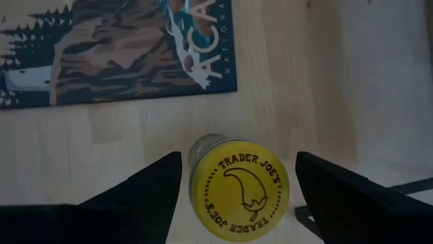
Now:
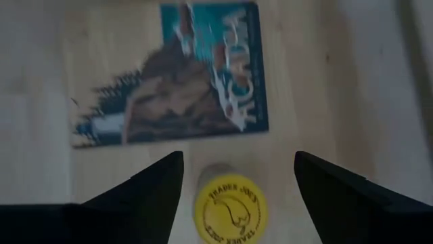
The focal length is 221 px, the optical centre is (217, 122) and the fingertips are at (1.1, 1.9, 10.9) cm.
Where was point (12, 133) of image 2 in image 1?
out of view
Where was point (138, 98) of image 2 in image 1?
[69, 46]
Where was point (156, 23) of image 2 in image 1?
out of view
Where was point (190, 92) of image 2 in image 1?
[139, 40]
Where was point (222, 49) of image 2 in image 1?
out of view
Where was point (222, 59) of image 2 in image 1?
out of view
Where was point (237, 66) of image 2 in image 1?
[199, 8]
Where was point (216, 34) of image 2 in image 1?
out of view
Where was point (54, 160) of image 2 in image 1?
out of view
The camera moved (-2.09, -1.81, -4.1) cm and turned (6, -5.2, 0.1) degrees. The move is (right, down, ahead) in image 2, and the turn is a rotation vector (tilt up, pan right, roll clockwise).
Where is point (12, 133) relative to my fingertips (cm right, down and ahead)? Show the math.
In image 1: out of view, so can't triangulate
Depth ≈ 23.5 cm
Right of the camera ≈ -22.2 cm
Down from the camera ≈ 1.1 cm
From the fingertips = (right, down, depth) - fingertips = (-22.2, 1.1, 23.5) - (1.1, 1.9, 10.9) = (-23.3, -0.8, 12.6) cm
If I closed now, would that point be between the fingertips? no
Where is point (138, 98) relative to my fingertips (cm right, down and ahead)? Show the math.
In image 1: (69, 46)
Lens distortion: small
With the camera's turn undone = (69, 46) rotated by (-6, 5.2, -0.1) degrees = (100, 75)
Disparity in x = 100 - 138 = -38 px
Pixels from centre = 100 - 217 = -117 px
Depth = (focal length × move right - pixels from centre × move ahead) / disparity = (221 × (-2.09) - (-117) × (-4.1)) / (-38) = (-461.89 - 479.7) / (-38) = -941.59 / (-38) = 24.8 cm
Right of the camera = (x - centre x) × depth / focal length = (138 - 217) × 24.8 / 221 = -8.9 cm
Down from the camera = (y - centre y) × depth / focal length = (98 - 122) × 24.8 / 221 = -2.7 cm
From the fingertips = (right, down, depth) - fingertips = (-8.9, -2.7, 24.8) - (1.1, 1.9, 10.9) = (-10.0, -4.6, 13.9) cm
If I closed now, would that point be between the fingertips? no
